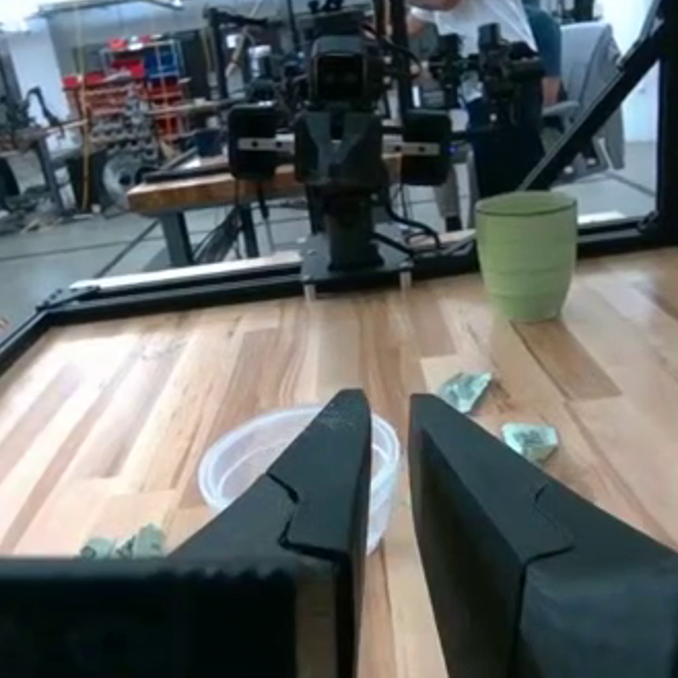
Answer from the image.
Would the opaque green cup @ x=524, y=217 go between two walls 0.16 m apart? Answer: Yes.
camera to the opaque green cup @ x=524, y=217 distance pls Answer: Approximately 57 cm.
